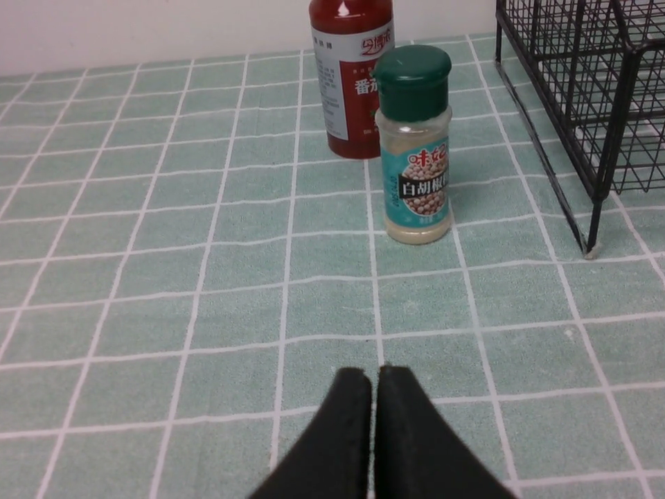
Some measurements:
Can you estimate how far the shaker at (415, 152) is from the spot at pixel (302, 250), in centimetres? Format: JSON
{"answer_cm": 8.9}
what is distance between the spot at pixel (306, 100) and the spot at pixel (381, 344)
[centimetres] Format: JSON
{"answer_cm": 25.2}
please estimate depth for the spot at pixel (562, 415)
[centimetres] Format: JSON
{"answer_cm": 26.2}
